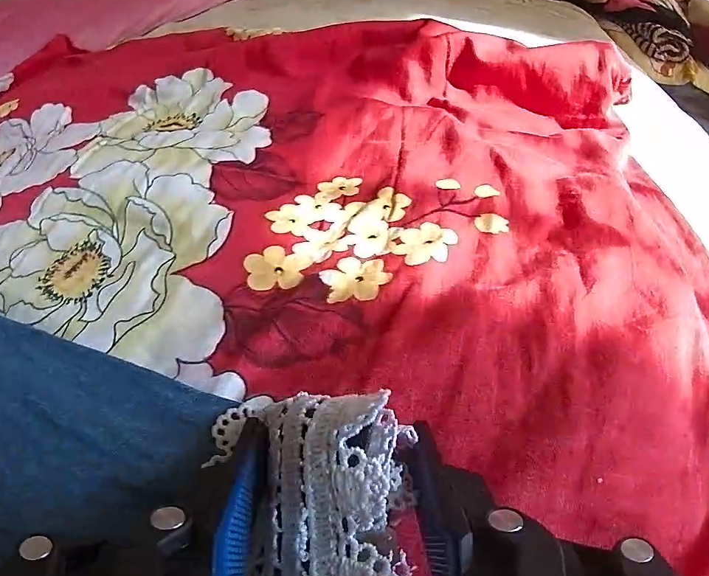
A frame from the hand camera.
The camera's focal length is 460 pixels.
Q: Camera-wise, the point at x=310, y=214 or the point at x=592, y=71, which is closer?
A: the point at x=310, y=214
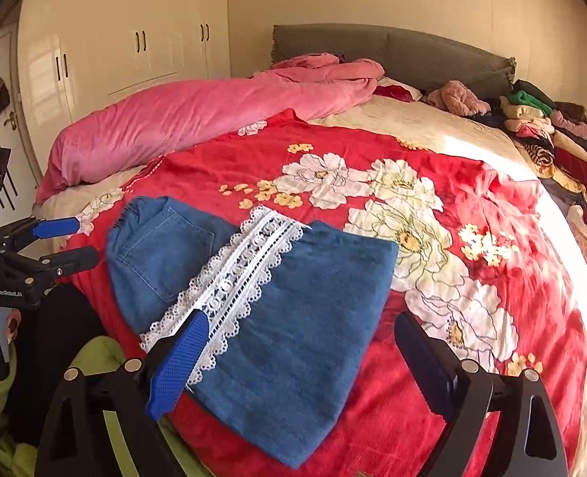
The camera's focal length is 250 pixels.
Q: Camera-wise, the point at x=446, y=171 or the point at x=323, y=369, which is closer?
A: the point at x=323, y=369
